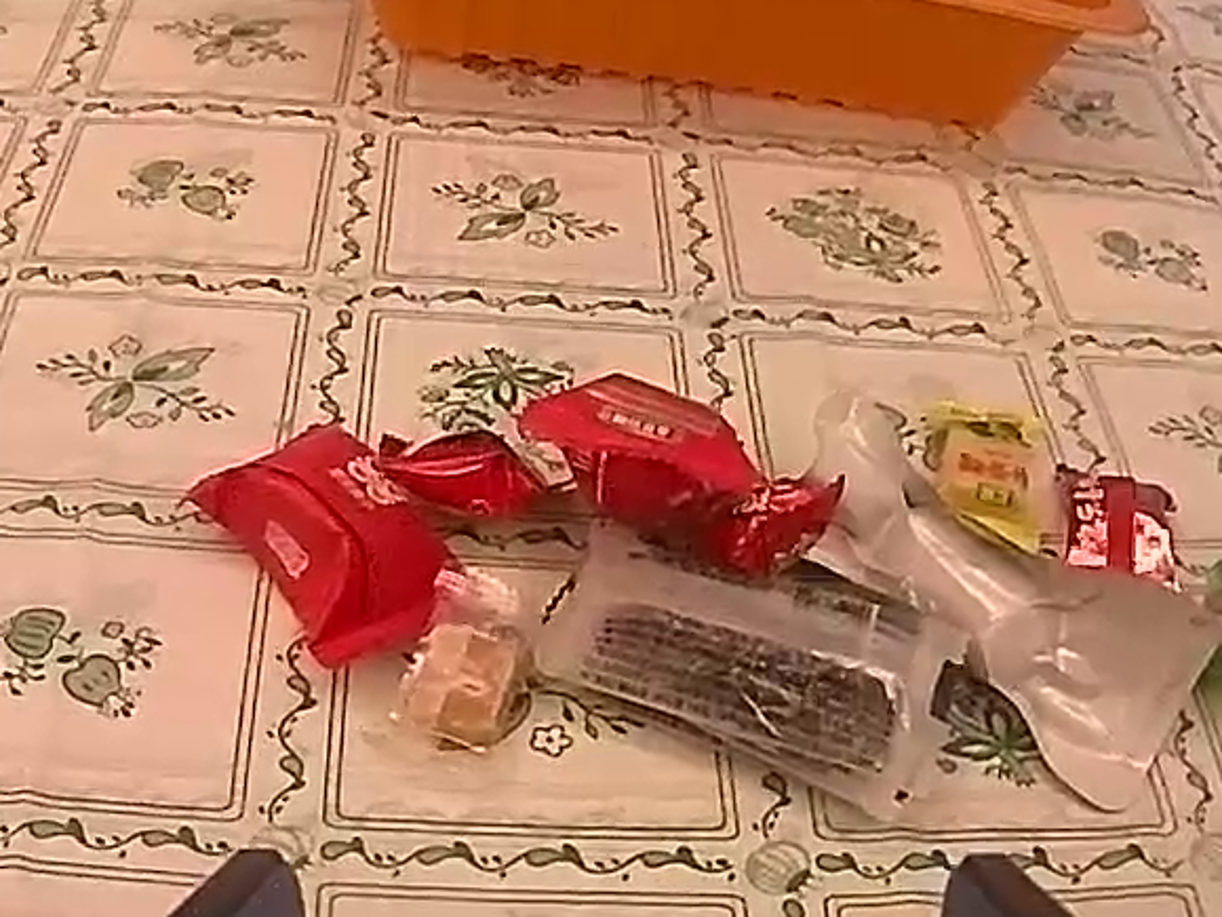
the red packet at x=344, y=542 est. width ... 0.035 meters
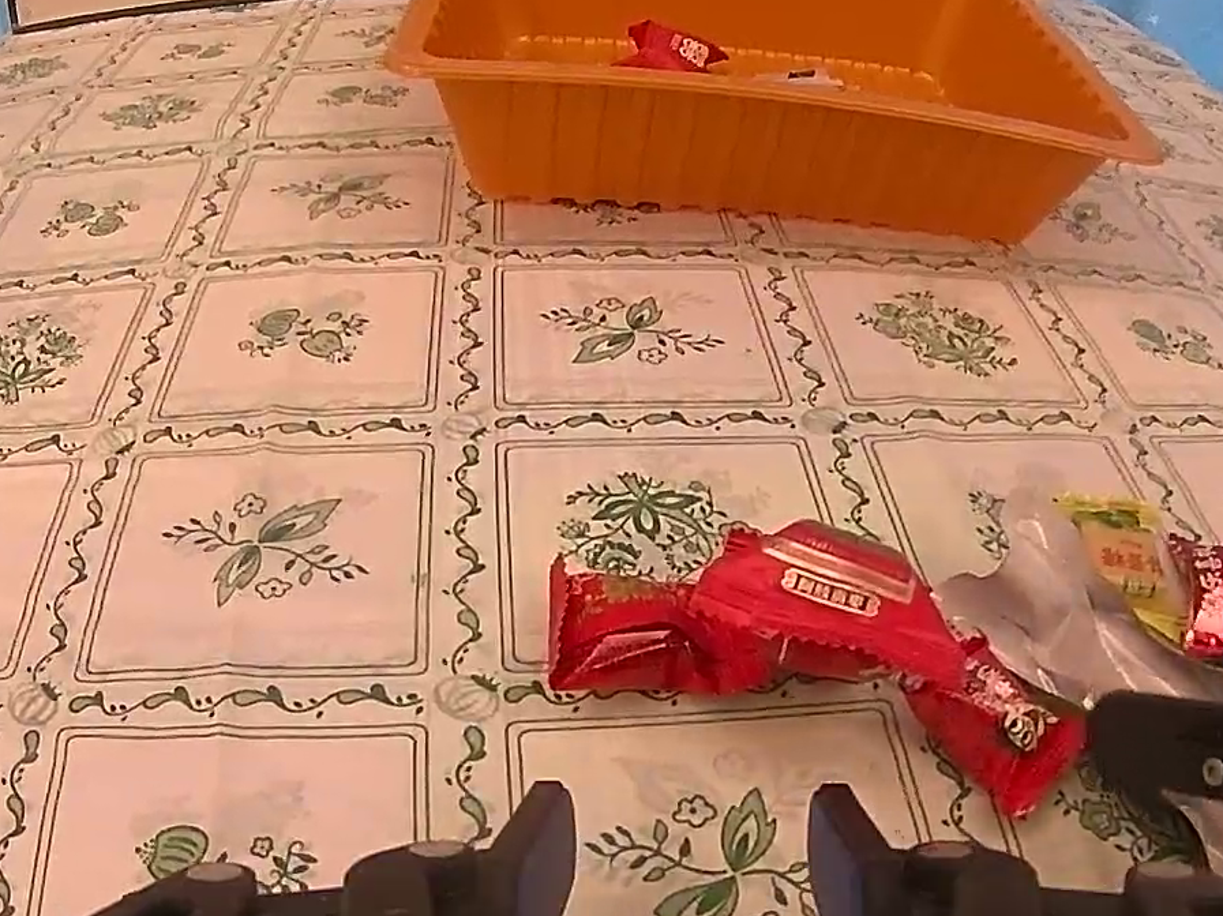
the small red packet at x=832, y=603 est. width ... 0.029 meters
